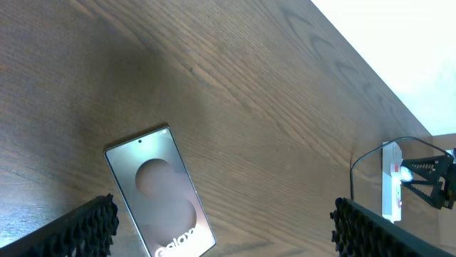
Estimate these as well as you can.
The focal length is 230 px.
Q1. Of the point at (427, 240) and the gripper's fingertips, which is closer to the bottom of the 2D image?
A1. The point at (427, 240) is closer to the bottom edge than the gripper's fingertips.

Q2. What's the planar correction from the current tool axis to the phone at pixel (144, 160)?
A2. It's 3.8in to the left and 3.0in down.

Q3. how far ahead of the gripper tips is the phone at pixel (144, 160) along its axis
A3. About 5.8in along the axis.

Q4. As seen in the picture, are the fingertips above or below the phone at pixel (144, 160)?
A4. In the picture, the fingertips are below the phone at pixel (144, 160).

